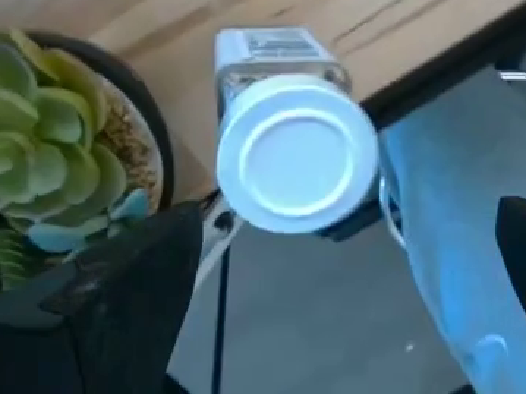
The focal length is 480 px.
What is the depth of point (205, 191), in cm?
24.5
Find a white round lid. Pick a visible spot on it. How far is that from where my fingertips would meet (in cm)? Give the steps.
Where the fingertips would meet: pixel (343, 219), depth: about 11.0 cm
White round lid: pixel (298, 145), depth: about 12.6 cm
Ahead = object depth - fingertip depth = 12.6 - 11.0 = 1.6 cm
Right of the fingertips: about -1.0 cm
Down from the fingertips: about -1.7 cm
Total distance = sqrt(ahead^2 + right^2 + down^2) = sqrt(1.6^2 + (-1.0)^2 + (-1.7)^2) = 2.5 cm
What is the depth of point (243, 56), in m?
0.15
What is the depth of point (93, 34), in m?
0.21
